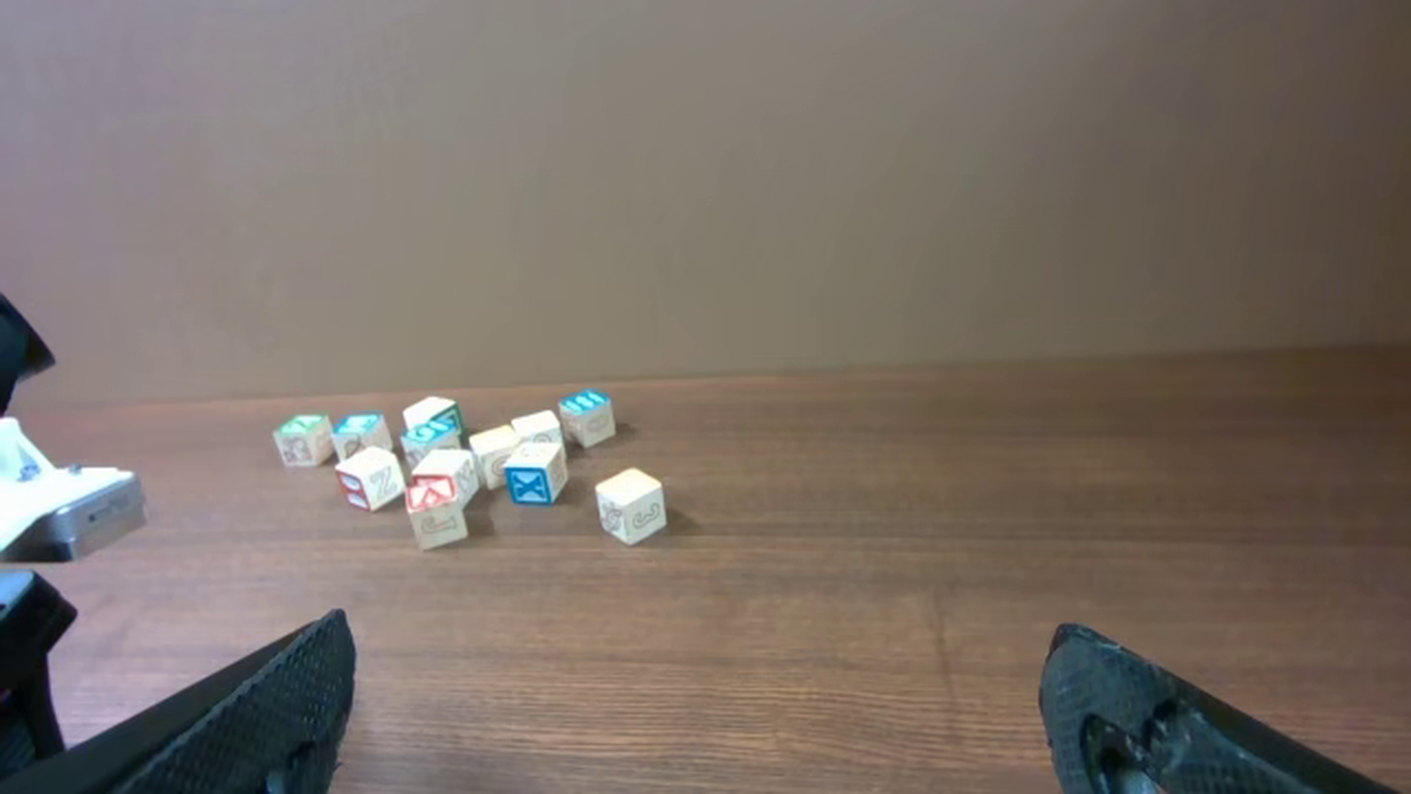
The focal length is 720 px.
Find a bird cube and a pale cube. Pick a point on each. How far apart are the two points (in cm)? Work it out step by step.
Bird cube: at (369, 473), depth ≈ 47.3 cm
Pale cube: at (492, 444), depth ≈ 48.6 cm
Offset in the image plane ≈ 8.1 cm
Depth offset = 48.6 - 47.3 = 1.3 cm
Total distance = √(offset in the image plane² + depth offset²) = √(8.1² + 1.3²) = 8.2 cm
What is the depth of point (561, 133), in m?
0.557
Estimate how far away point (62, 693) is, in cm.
35.4
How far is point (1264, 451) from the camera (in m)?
0.448
